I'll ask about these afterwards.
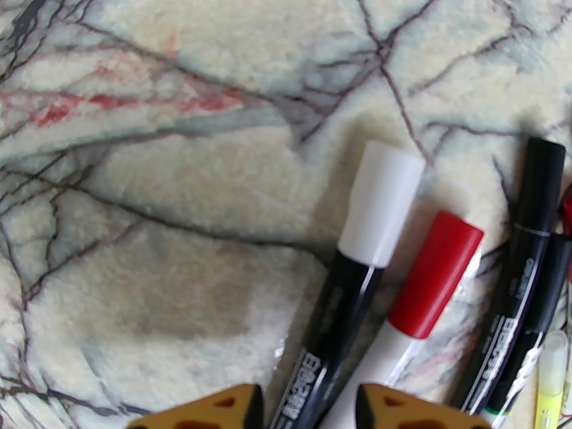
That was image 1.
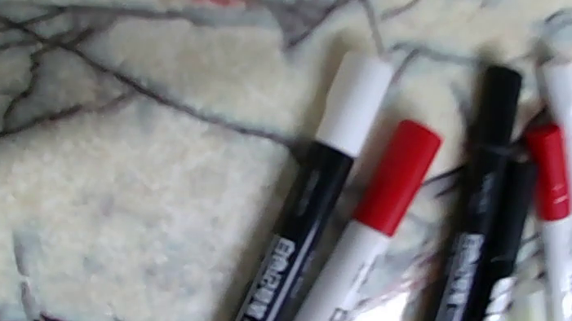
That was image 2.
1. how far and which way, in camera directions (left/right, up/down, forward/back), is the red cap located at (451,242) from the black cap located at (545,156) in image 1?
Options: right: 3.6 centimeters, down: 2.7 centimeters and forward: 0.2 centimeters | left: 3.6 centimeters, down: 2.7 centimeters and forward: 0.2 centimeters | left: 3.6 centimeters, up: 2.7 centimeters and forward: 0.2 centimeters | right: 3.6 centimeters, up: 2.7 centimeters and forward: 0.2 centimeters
left: 3.6 centimeters, down: 2.7 centimeters and forward: 0.2 centimeters
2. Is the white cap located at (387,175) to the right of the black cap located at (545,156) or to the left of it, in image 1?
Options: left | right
left
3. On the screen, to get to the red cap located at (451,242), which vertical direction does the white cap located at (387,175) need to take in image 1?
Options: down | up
down
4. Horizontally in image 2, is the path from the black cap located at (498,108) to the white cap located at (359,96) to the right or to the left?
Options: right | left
left
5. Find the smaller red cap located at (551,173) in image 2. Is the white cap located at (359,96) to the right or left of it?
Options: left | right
left
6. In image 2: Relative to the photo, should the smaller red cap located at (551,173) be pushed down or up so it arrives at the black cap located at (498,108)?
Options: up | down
up
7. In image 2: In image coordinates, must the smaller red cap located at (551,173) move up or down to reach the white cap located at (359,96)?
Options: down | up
up
